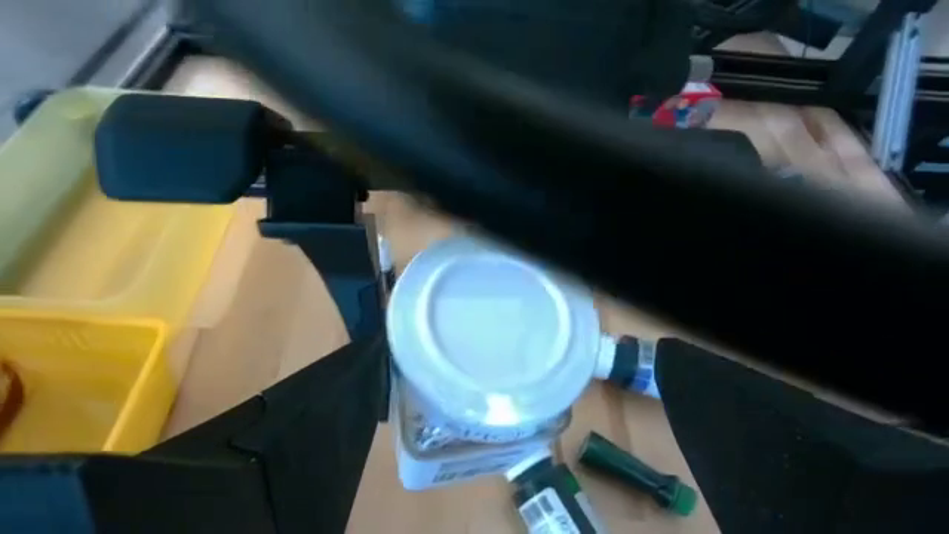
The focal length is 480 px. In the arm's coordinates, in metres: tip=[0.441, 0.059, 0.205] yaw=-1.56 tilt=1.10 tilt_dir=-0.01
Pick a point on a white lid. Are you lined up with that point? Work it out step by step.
White lid: at (482, 330)
Where the gripper would land, going straight down: (523, 355)
Error right in the picture ≈ -0.010 m
Error up in the picture ≈ -0.004 m
Picture right, in the arm's axes = (cos(yaw), sin(yaw)) = (cos(-1.56), sin(-1.56)) = (0.011, -1.000)
Picture up, in the arm's axes = (-sin(yaw), cos(yaw)) = (1.000, 0.011)
Move = error right · picture right + error up · picture up = -0.010 · (0.011, -1.000) + (-0.004) · (1.000, 0.011) = (-0.004, 0.010) m
Target = tip + move = (0.441, 0.059) + (-0.004, 0.010) = (0.437, 0.069) m
Distance to move = √((-0.004)² + 0.010²) = 0.011 m
Lined up (within 0.02 m)? 0.011 < 0.02, so yes
